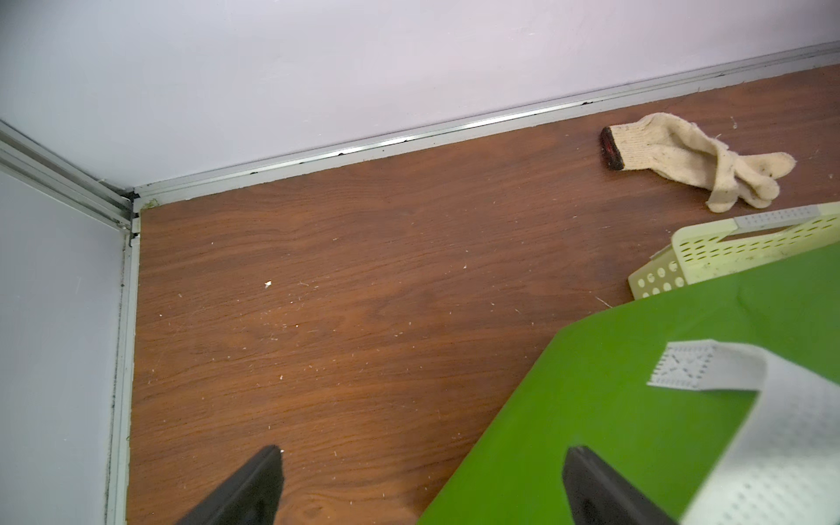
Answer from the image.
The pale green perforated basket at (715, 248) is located 38.8 centimetres from the end effector's fingertips.
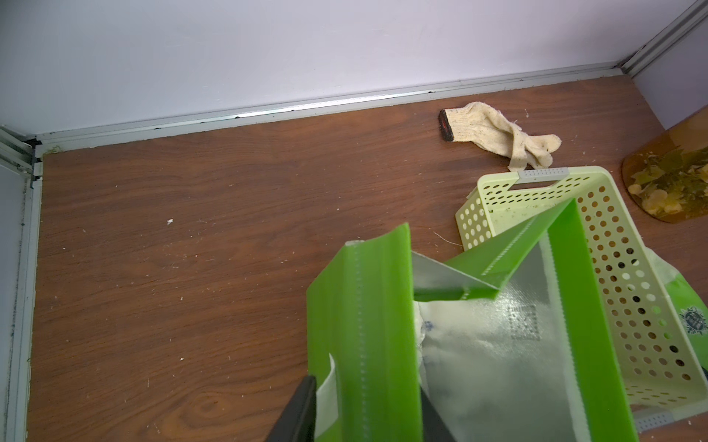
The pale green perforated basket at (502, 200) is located 38.6 centimetres from the end effector's fingertips.
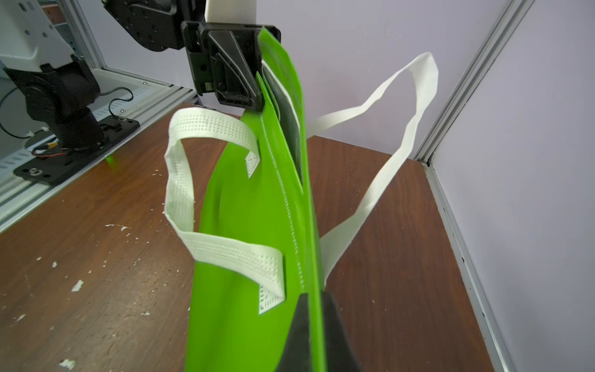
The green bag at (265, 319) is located 3.8 centimetres from the end effector's fingertips.
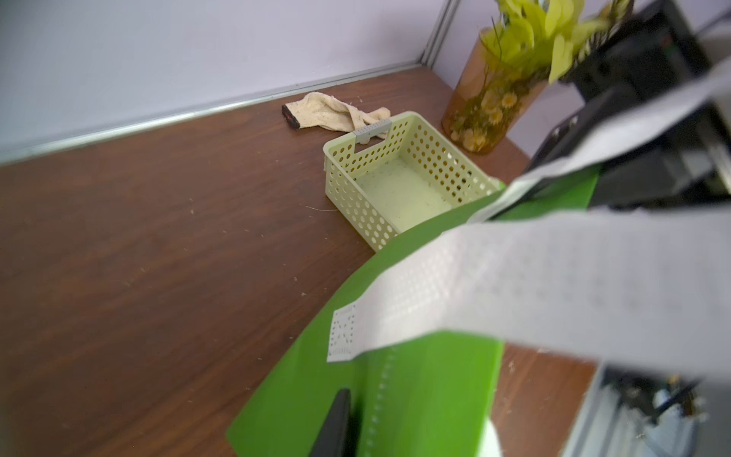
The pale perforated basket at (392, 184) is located 41.3 centimetres from the end effector's fingertips.
